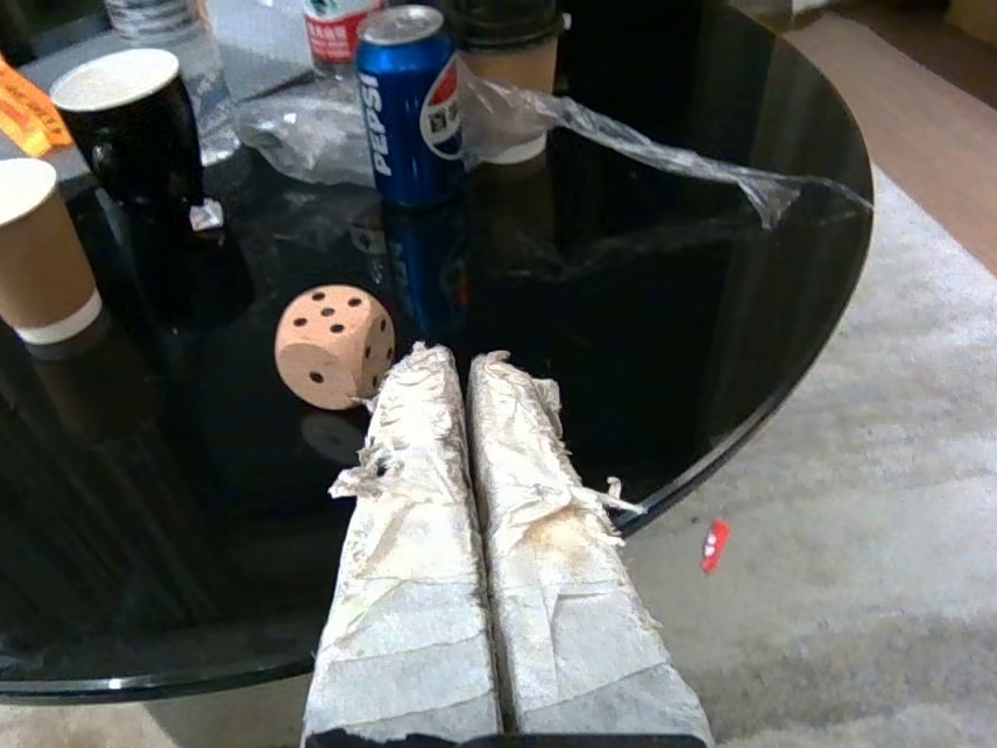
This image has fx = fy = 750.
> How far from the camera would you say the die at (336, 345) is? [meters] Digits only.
0.387
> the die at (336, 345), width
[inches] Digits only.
2.6
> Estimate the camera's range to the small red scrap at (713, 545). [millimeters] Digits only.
820
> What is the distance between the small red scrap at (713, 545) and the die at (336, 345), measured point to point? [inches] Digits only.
23.7
